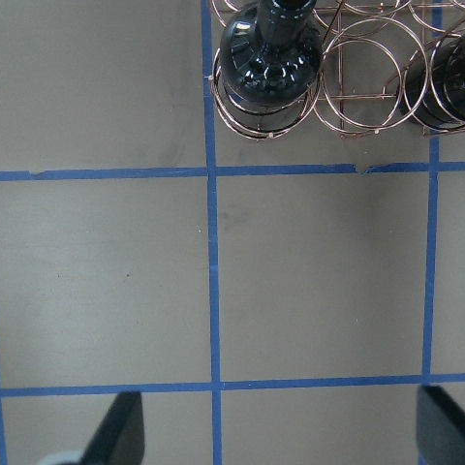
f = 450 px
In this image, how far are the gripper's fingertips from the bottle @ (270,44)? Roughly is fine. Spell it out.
two hundred one millimetres
